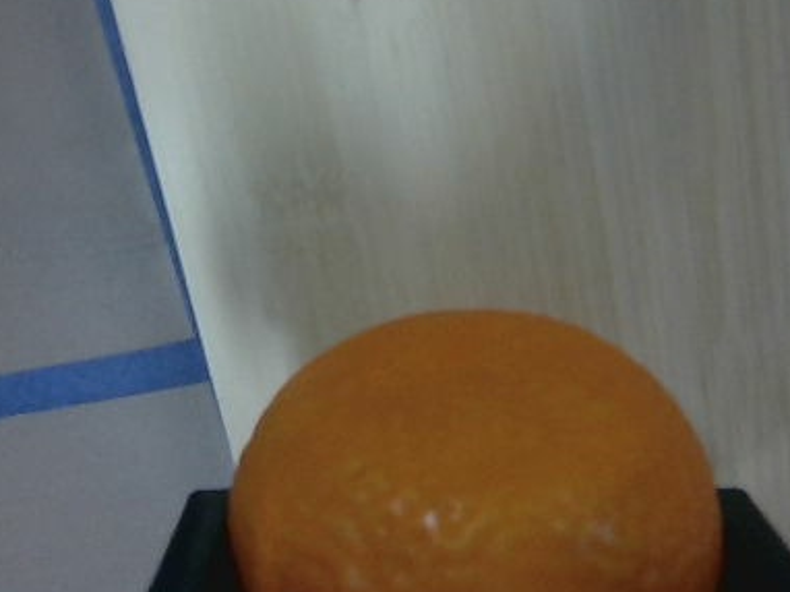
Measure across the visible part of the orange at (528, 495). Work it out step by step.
Physical size ~ 6.8 cm
Edges: (232, 495), (714, 495)
Size in the image = 714 - 232 = 482 px
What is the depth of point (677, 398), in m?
0.177
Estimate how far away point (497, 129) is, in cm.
16.9
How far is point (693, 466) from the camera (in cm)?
13.5
